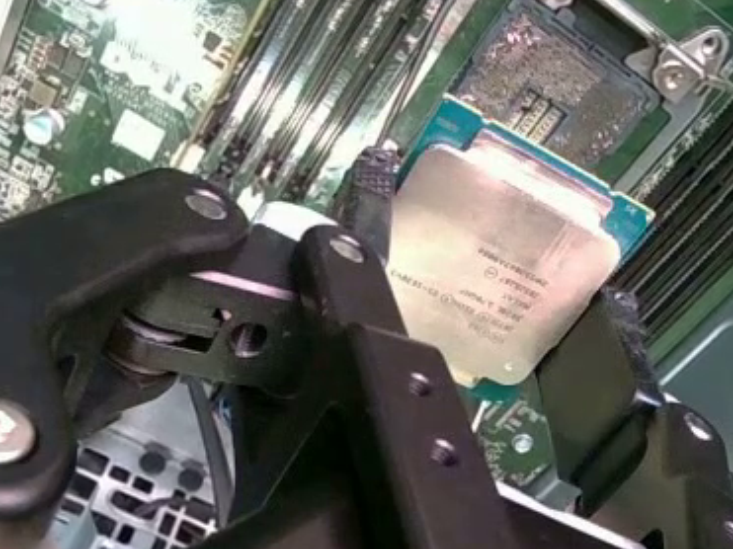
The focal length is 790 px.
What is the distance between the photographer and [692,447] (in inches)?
4.37

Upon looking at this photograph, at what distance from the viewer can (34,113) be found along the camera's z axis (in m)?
0.243

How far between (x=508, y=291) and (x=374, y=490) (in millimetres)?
78

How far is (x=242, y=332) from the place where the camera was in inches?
4.22

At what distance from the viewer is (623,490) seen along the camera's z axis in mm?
113

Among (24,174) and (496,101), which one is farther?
(24,174)

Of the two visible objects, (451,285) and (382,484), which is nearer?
(382,484)

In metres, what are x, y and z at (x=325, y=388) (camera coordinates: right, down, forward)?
(-0.005, 0.013, 0.090)

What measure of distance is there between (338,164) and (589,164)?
0.075 m

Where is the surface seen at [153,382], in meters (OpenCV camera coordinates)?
(-0.027, 0.014, 0.103)

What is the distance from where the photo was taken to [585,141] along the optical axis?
8.99 inches

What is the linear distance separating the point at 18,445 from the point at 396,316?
0.165 feet

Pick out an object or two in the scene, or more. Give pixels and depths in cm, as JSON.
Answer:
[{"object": "open motherboard socket", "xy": [554, 70], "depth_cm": 21.9}, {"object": "cpu", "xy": [504, 261], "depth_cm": 14.2}]

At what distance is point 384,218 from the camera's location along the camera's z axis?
5.08 inches

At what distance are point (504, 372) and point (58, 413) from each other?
0.337 feet

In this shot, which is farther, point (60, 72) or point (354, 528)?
point (60, 72)

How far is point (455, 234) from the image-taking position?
0.140 meters

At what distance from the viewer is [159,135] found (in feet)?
0.798
